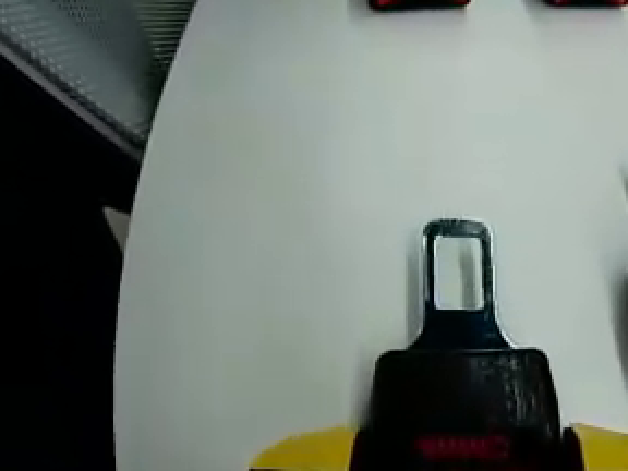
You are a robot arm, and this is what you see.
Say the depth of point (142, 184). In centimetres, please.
19.1 cm.
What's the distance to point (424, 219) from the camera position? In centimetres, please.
16.2 cm.
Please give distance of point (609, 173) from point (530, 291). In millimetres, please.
65 mm.
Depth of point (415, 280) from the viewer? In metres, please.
0.153 m.
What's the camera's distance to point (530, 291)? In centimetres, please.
14.4 cm.
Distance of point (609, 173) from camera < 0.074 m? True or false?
False.
